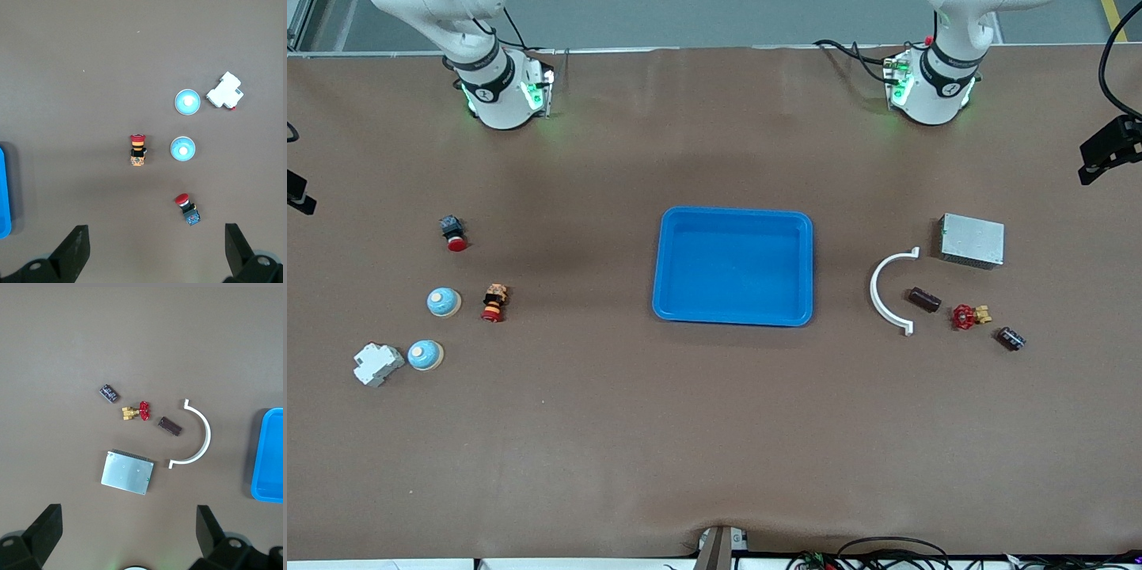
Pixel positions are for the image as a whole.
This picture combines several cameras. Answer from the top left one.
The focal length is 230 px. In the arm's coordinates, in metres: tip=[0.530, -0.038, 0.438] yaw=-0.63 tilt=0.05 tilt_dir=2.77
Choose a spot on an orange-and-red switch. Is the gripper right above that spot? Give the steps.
Orange-and-red switch: pixel (137, 149)
Spot straight below the gripper: (173, 146)
Offset right in the image ≈ -0.092 m
Offset up in the image ≈ -0.006 m
Image right, in the arm's axes = (cos(yaw), sin(yaw)) = (cos(-0.63), sin(-0.63)) = (0.808, -0.589)
Image up, in the arm's axes = (-sin(yaw), cos(yaw)) = (0.589, 0.808)
Move = offset right · image right + offset up · image up = -0.092 · (0.808, -0.589) + (-0.006) · (0.589, 0.808) = (-0.078, 0.049) m
Goal = tip + move = (0.530, -0.038) + (-0.078, 0.049) = (0.452, 0.011) m
Distance to move = √((-0.078)² + 0.049²) = 0.092 m
Lined up (within 0.02 m)? 0.092 ≥ 0.02, so no
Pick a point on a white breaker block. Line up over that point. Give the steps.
White breaker block: pixel (225, 91)
Spot straight below the gripper: (173, 146)
Offset right in the image ≈ 0.126 m
Offset up in the image ≈ 0.131 m
Image right, in the arm's axes = (cos(yaw), sin(yaw)) = (cos(-0.63), sin(-0.63)) = (0.808, -0.589)
Image up, in the arm's axes = (-sin(yaw), cos(yaw)) = (0.589, 0.808)
Move = offset right · image right + offset up · image up = 0.126 · (0.808, -0.589) + 0.131 · (0.589, 0.808) = (0.179, 0.032) m
Goal = tip + move = (0.530, -0.038) + (0.179, 0.032) = (0.709, -0.006) m
Distance to move = √(0.179² + 0.032²) = 0.182 m
Lined up already (within 0.02 m)? 0.182 ≥ 0.02, so no
